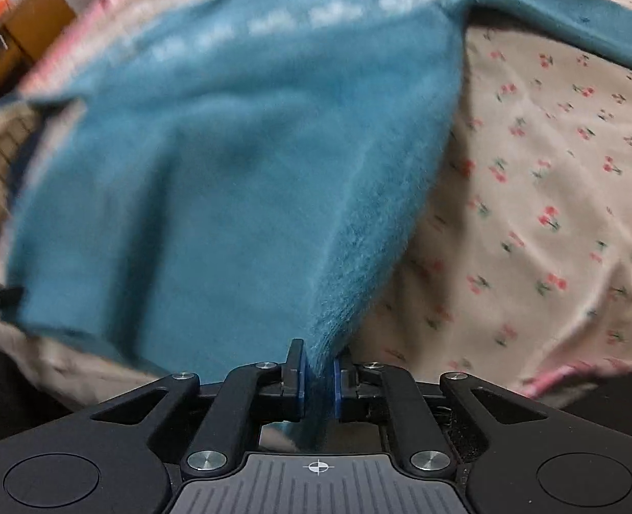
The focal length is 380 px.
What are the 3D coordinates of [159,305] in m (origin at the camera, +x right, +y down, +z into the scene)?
(-0.105, 0.033, 0.239)

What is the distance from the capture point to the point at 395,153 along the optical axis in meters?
0.213

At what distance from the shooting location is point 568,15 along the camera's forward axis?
0.795 feet

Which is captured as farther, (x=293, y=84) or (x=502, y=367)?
(x=293, y=84)

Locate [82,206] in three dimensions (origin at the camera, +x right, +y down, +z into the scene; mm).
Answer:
(-220, -48, 308)

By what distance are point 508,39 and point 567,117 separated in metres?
0.095

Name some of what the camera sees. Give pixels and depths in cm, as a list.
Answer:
- blanket (574, 189): 19.4 cm

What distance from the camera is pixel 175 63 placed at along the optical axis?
0.367 metres

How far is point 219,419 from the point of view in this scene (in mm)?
71

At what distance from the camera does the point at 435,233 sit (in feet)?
0.699

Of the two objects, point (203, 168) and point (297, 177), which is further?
point (203, 168)

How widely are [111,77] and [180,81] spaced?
5.13 inches

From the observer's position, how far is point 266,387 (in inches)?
3.73

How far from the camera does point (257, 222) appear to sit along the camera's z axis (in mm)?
242

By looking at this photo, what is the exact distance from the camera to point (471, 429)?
0.067 meters

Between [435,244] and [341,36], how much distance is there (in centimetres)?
21.6

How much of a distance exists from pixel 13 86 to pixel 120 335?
5.101 feet

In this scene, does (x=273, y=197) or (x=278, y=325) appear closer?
(x=278, y=325)
